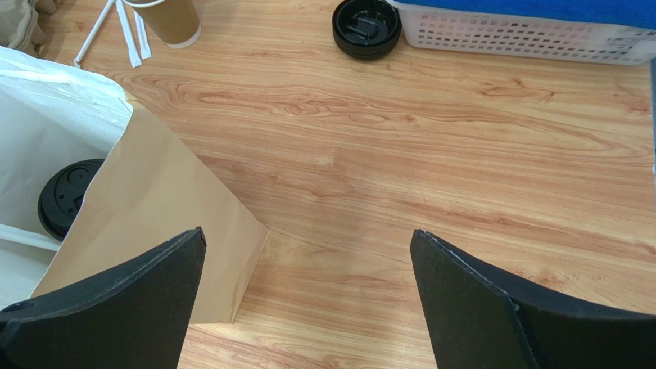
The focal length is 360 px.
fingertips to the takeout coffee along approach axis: 126 millimetres
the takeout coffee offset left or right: 220 millimetres to the left
